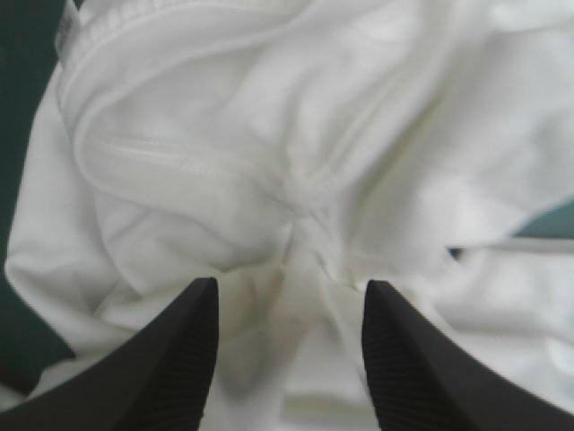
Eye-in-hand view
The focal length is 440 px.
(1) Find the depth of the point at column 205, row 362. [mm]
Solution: 107 mm.
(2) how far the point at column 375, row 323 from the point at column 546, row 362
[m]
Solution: 0.086 m.
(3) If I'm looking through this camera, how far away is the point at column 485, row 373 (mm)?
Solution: 77 mm.
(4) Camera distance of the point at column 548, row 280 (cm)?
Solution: 15.6 cm.
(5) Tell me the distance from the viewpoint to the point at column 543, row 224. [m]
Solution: 0.156 m.
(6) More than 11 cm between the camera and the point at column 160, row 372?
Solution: No.
